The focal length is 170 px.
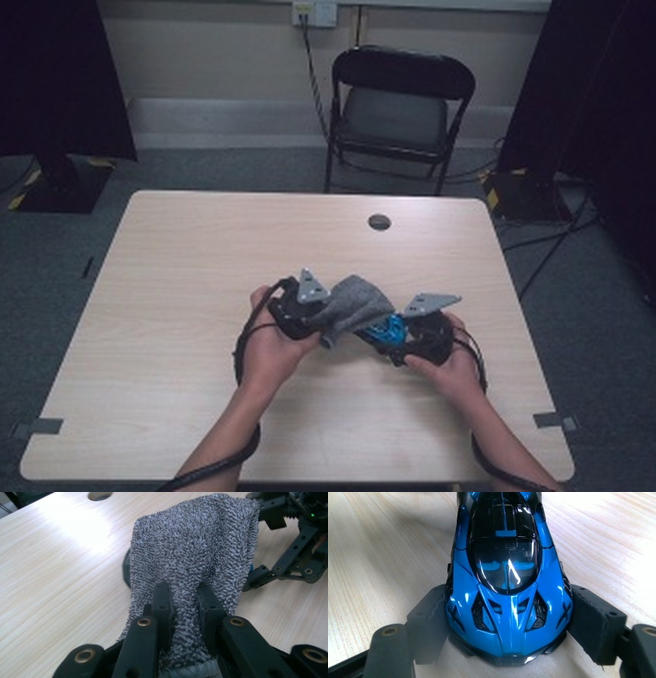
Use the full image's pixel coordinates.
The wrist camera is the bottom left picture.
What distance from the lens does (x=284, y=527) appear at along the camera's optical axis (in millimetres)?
206

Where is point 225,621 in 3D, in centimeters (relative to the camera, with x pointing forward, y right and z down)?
(7.1, 2.6, 1.5)

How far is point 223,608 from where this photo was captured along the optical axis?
7.6 cm

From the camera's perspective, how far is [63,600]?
20.5 cm

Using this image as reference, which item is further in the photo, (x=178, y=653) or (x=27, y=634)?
(x=27, y=634)

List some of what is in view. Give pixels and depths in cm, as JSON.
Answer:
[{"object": "grey knitted cloth", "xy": [193, 550], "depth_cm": 9.5}]

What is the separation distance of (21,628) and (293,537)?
0.37m

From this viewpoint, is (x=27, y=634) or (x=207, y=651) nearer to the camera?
(x=207, y=651)

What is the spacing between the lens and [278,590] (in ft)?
0.64

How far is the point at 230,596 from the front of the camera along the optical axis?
9.8cm

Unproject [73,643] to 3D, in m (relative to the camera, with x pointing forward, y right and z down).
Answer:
(0.176, -0.096, 0.061)

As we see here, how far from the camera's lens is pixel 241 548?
9.8cm

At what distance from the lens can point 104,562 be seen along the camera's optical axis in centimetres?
23.3

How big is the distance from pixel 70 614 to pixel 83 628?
0.084ft

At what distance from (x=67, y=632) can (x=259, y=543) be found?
269mm

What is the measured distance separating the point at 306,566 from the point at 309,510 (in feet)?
0.17

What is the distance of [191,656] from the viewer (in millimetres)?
79

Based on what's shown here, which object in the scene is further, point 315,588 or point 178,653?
point 315,588
